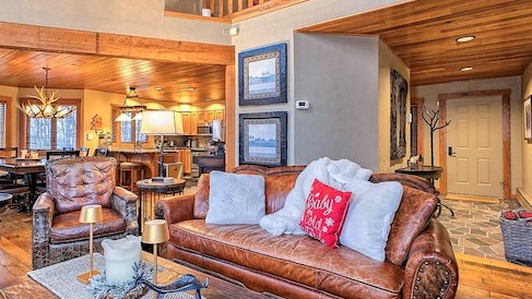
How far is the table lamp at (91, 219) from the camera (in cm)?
167.5
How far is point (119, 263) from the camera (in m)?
1.548
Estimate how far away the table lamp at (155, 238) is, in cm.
144.6
